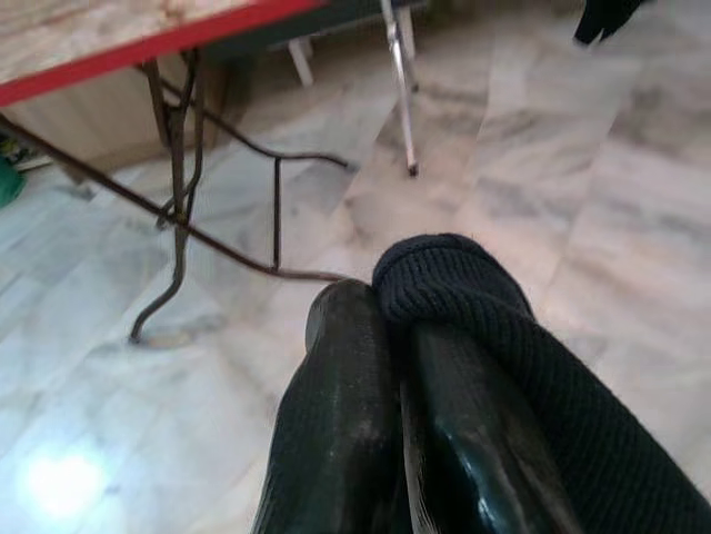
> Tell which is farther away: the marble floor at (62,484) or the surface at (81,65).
marble floor at (62,484)
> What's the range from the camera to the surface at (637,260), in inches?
36.6
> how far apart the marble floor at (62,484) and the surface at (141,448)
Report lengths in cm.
17.9
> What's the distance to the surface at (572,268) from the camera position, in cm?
95.3
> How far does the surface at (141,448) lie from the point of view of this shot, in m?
0.934
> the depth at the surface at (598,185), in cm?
106.8
